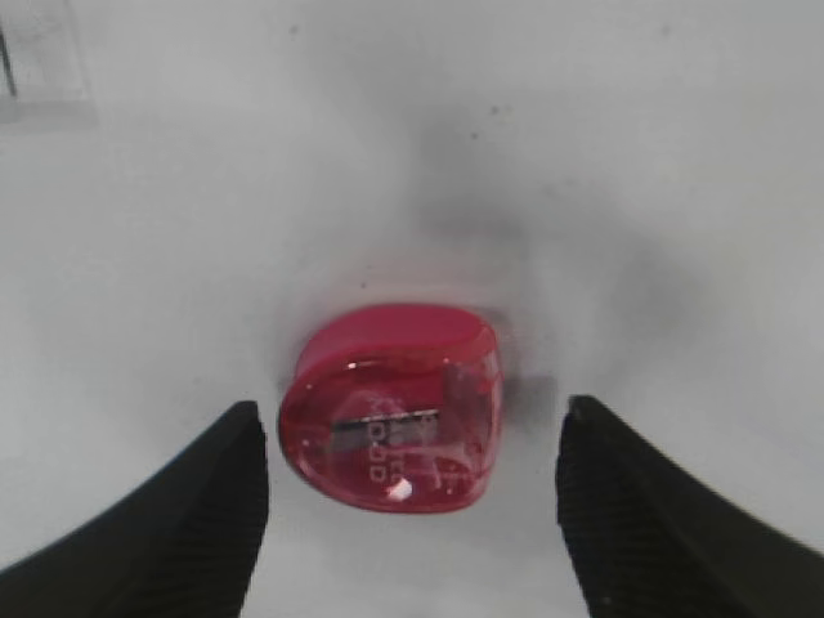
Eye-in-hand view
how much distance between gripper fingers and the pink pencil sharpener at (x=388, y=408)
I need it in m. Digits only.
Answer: 0.011
